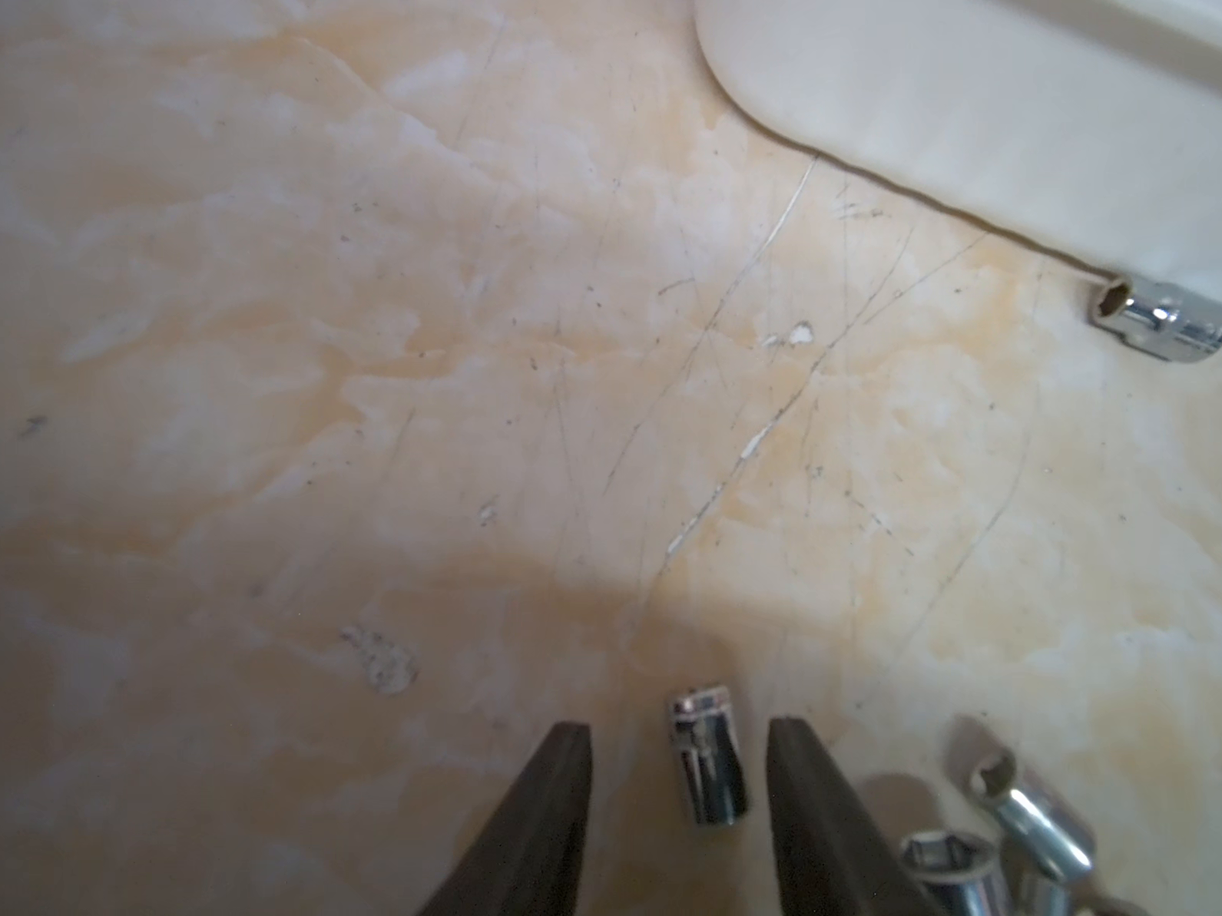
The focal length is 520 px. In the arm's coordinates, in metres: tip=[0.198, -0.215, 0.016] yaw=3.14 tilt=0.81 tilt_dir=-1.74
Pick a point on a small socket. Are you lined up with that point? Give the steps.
Small socket: pixel (708, 766)
Where the gripper would land if lowered vertically: (670, 742)
Offset right in the picture ≈ 0.007 m
Offset up in the picture ≈ -0.003 m
Picture right, in the arm's axes = (cos(yaw), sin(yaw)) = (cos(3.14), sin(3.14)) = (-1.000, 0.002)
Picture up, in the arm's axes = (-sin(yaw), cos(yaw)) = (-0.002, -1.000)
Move = offset right * picture right + offset up * picture up = 0.007 * (-1.000, 0.002) + (-0.003) * (-0.002, -1.000) = (-0.007, 0.003) m
Target = tip + move = (0.198, -0.215) + (-0.007, 0.003) = (0.191, -0.212) m
Distance to move = sqrt((-0.007)^2 + 0.003^2) = 0.008 m
Lined up (within 0.02 m)? 0.008 < 0.02, so yes
